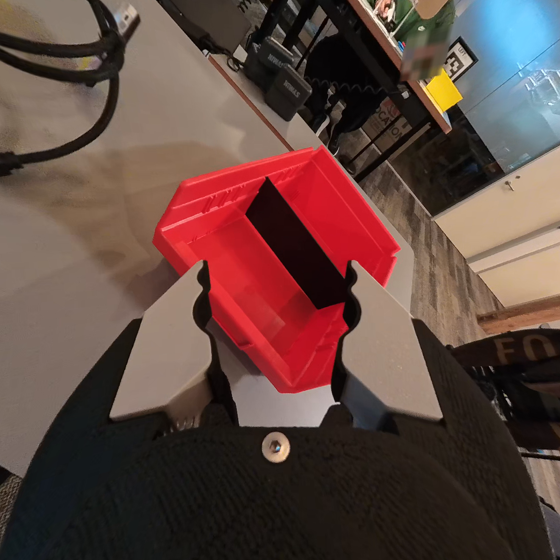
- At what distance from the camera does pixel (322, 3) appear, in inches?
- Around 49 inches.
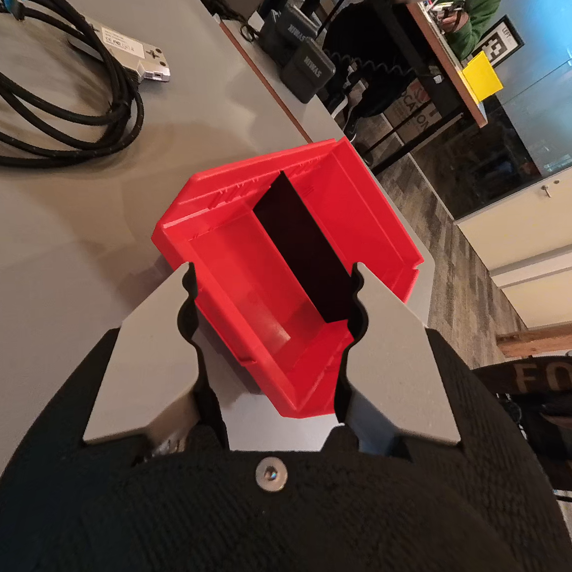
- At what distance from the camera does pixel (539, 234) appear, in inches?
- Around 138 inches.
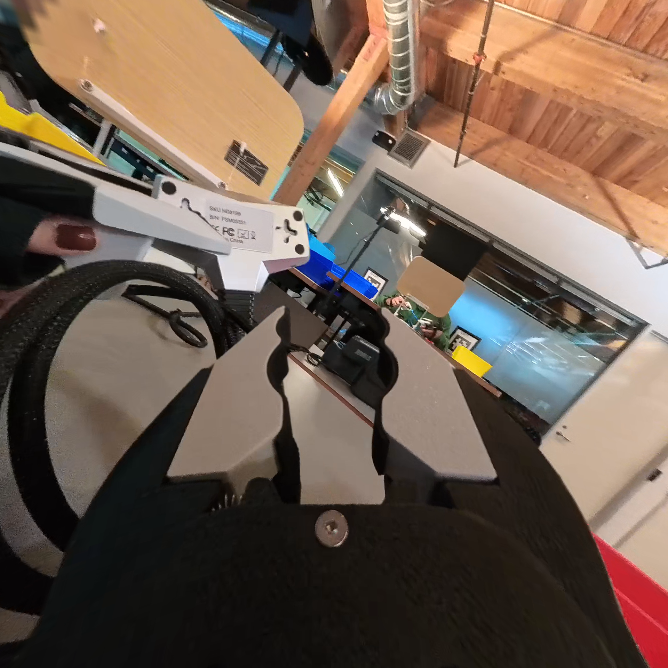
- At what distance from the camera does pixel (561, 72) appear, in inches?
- Around 86 inches.
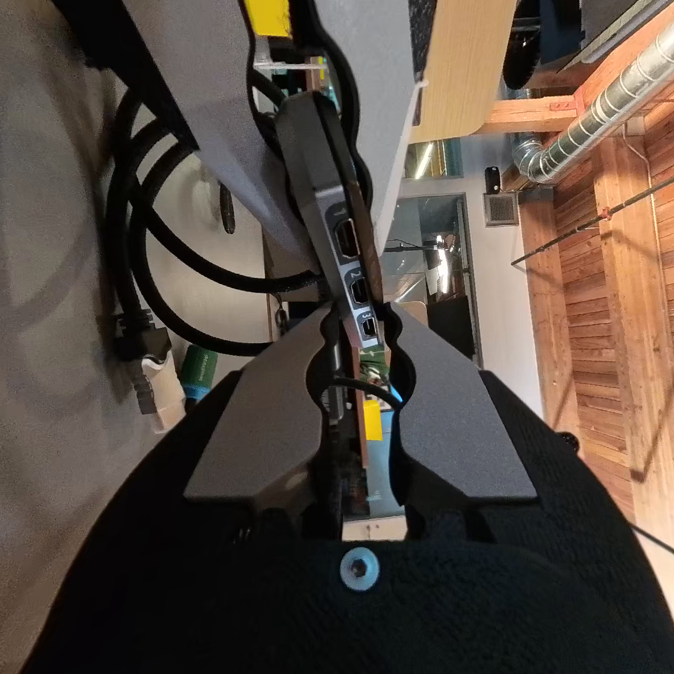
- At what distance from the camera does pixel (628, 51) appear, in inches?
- Around 83 inches.
